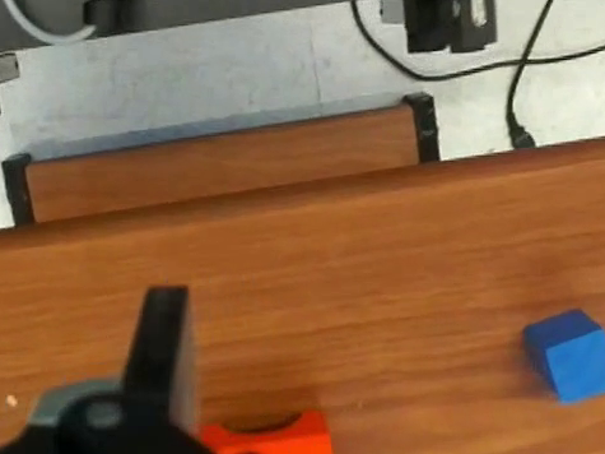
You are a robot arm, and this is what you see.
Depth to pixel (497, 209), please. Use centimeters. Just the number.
44.7
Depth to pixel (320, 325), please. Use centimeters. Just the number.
45.5
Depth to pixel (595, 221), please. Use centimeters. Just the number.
45.1
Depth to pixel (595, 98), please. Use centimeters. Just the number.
118.9
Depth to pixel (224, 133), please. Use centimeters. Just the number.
114.9
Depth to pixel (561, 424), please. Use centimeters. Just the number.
47.8
